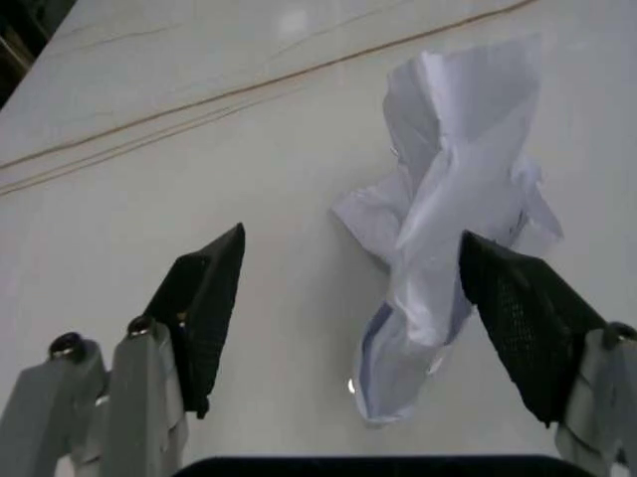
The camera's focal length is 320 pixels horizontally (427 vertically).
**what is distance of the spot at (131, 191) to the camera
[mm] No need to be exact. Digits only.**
276

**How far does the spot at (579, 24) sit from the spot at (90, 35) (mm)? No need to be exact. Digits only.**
562

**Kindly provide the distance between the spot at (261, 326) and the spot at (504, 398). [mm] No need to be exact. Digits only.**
133

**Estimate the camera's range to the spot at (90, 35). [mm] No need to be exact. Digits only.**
439

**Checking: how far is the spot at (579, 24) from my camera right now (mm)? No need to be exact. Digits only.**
260

